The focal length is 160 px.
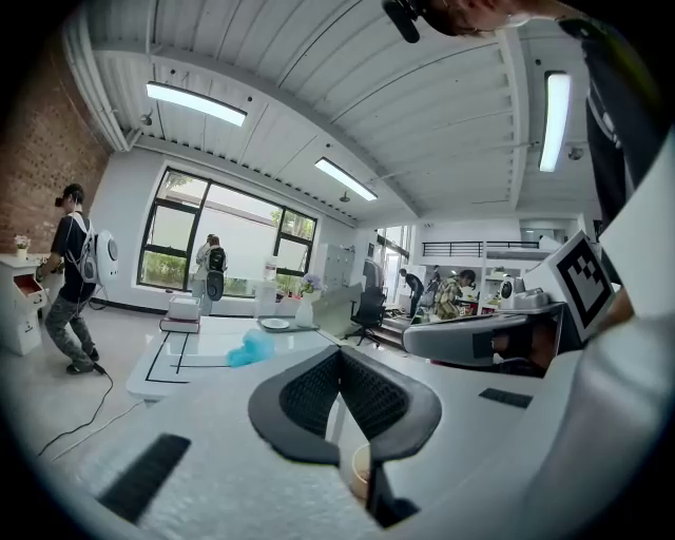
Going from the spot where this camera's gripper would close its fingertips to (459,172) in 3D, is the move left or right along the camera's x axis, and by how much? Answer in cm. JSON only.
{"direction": "right", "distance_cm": 180.7}

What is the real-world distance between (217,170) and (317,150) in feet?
6.342

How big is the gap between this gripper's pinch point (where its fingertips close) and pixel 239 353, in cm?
51.7

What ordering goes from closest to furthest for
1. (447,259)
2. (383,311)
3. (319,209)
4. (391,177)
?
1. (391,177)
2. (383,311)
3. (319,209)
4. (447,259)

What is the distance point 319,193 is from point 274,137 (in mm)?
1665

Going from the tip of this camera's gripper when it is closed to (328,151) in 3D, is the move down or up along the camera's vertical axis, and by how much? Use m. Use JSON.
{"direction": "up", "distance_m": 1.747}

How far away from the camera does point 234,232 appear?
2.868 metres

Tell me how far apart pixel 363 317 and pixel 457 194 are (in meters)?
2.905

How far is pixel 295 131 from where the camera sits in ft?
5.510

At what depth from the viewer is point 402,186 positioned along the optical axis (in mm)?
2593

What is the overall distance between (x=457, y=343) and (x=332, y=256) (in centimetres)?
356.0

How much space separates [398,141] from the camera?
163.0cm

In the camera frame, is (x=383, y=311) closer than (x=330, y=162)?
No

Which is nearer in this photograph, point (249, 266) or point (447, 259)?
point (249, 266)

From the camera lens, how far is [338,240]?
4321 mm

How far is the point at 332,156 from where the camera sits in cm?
212.5

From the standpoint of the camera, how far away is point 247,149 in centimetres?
201.4

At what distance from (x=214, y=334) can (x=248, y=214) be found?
10.308 feet

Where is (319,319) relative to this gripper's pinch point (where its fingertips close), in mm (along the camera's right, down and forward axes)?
(-373, 964, 2921)

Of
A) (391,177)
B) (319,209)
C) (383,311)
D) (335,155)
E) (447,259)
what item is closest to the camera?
(335,155)

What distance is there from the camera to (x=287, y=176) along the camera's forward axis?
2808 mm

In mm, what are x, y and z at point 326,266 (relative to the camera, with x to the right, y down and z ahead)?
(-251, -23, 3536)

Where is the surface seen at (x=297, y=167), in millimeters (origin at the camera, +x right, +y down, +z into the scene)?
(-694, -1755, 2480)

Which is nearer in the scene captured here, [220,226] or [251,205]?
[220,226]

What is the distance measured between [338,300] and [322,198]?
2403mm

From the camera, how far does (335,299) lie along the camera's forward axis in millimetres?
3537

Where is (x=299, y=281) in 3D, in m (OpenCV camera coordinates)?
(-0.978, 0.349, 3.957)
